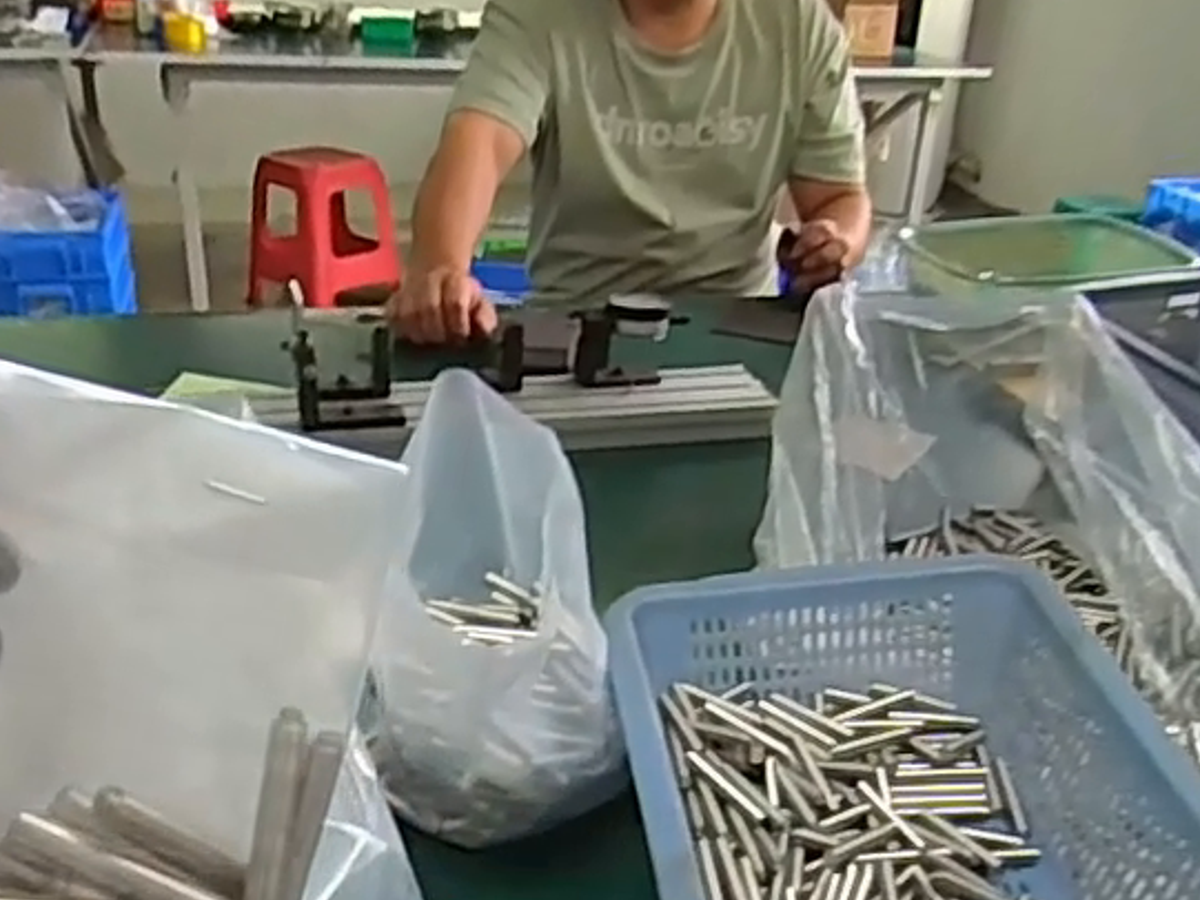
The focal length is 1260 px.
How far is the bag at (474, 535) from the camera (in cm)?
57.0
